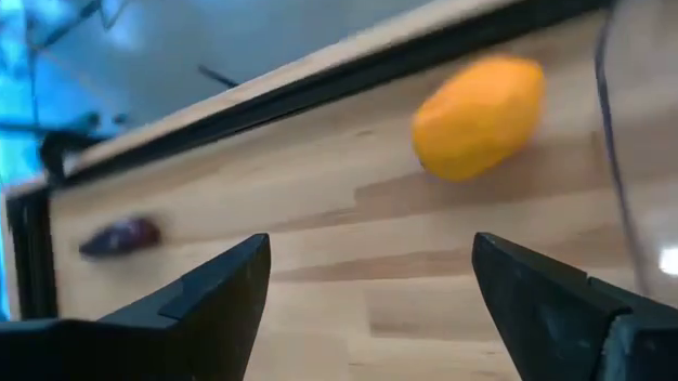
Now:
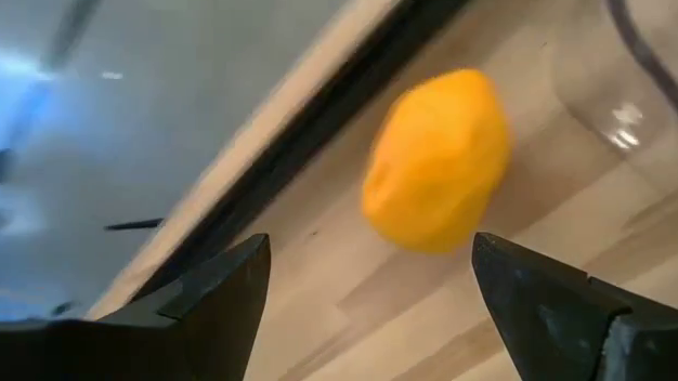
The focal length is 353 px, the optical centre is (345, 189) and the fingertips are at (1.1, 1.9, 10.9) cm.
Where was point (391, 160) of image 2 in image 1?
[448, 96]
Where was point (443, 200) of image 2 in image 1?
[469, 136]
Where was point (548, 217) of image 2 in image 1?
[540, 200]
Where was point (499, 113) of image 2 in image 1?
[537, 101]
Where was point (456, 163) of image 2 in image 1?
[489, 114]
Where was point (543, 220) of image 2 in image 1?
[535, 200]
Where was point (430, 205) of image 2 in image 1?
[460, 136]
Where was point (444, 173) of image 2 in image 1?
[478, 118]
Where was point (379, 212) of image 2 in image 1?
[422, 129]
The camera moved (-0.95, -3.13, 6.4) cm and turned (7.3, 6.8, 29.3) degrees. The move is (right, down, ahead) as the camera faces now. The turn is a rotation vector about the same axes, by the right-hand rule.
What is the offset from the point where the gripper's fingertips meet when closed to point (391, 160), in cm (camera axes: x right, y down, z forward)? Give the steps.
In image 1: (448, 96)
Lens distortion: small
Without the rotation = (448, 96) rotated by (-7.3, -6.8, -29.3) degrees = (359, 116)
Disparity in y = 116 - 160 = -44 px
Pixels from centre = 116 - 189 = -73 px
Depth = (focal length * move down - pixels from centre * move ahead) / disparity = (353 * (-3.13) - (-73) * 6.4) / (-44) = (-1104.89 - (-467.2)) / (-44) = -637.69 / (-44) = 14.5 cm
Right of the camera = (x - centre x) * depth / focal length = (391 - 345) * 14.5 / 353 = 1.9 cm
Down from the camera = (y - centre y) * depth / focal length = (160 - 189) * 14.5 / 353 = -1.2 cm
Offset = (right, down, depth) - fingertips = (1.9, -1.2, 14.5) - (1.1, 1.9, 10.9) = (0.8, -3.1, 3.6) cm
Would closing now pinch that exact spot? no
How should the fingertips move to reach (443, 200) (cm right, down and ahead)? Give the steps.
In image 1: (469, 136)
Lens distortion: small
Without the rotation = (469, 136) rotated by (-7.3, -6.8, -29.3) degrees = (395, 139)
Disparity in y = 139 - 200 = -61 px
Pixels from centre = 139 - 189 = -50 px
Depth = (focal length * move down - pixels from centre * move ahead) / disparity = (353 * (-3.13) - (-50) * 6.4) / (-61) = (-1104.89 - (-320)) / (-61) = -784.89 / (-61) = 12.9 cm
Right of the camera = (x - centre x) * depth / focal length = (443 - 345) * 12.9 / 353 = 3.6 cm
Down from the camera = (y - centre y) * depth / focal length = (200 - 189) * 12.9 / 353 = 0.4 cm
Offset = (right, down, depth) - fingertips = (3.6, 0.4, 12.9) - (1.1, 1.9, 10.9) = (2.5, -1.5, 2.0) cm
Would closing now pinch that exact spot? no
